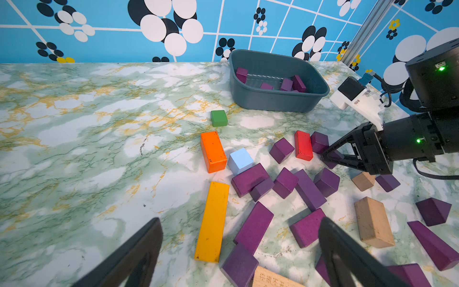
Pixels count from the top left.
(1) After turning this image a quarter turn clockwise, is the tan plain-wood rectangular block at [375, 230] above or below the yellow bar at [211, 233]?
Solution: below
(2) If a text caption were centered exactly between the purple cube at [249, 236] and the tan plain-wood rectangular block at [375, 230], on which side of the caption would the purple cube at [249, 236] be: right or left?
Solution: left
